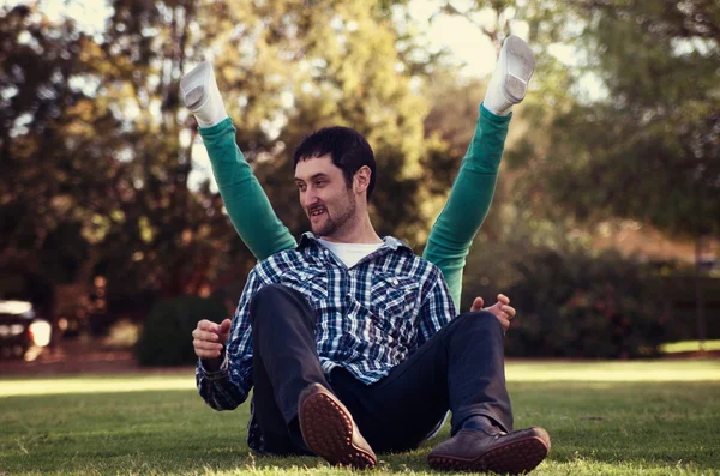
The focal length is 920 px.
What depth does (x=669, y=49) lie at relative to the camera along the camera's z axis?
16.5m

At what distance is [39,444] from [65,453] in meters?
0.50

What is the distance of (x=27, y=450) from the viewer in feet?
13.4

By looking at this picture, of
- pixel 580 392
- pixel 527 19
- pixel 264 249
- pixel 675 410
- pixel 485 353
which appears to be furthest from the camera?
pixel 527 19

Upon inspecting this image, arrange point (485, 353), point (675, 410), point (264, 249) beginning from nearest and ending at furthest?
1. point (485, 353)
2. point (264, 249)
3. point (675, 410)

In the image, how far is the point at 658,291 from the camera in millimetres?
17578

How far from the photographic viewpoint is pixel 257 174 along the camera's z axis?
17.3 meters

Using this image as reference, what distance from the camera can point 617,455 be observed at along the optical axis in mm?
3520

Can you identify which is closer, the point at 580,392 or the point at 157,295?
the point at 580,392

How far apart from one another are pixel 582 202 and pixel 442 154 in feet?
12.2

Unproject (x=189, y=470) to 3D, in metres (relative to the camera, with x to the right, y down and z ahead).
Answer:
(-0.58, 0.79, 3.12)

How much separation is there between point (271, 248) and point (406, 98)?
15.6 m

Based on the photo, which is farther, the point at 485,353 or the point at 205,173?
the point at 205,173

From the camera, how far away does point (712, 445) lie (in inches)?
149

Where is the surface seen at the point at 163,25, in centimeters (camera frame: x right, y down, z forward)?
(-378, -409, 1778)

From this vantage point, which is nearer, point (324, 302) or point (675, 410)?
point (324, 302)

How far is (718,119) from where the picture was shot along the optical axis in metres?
16.7

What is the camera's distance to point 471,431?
2.78 metres

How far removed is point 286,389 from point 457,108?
90.5ft

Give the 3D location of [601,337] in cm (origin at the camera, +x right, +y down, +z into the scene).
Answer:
(432, 178, 1647)

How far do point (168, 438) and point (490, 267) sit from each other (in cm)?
1409

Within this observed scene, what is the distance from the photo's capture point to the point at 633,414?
5.43 m

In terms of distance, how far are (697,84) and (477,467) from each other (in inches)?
555
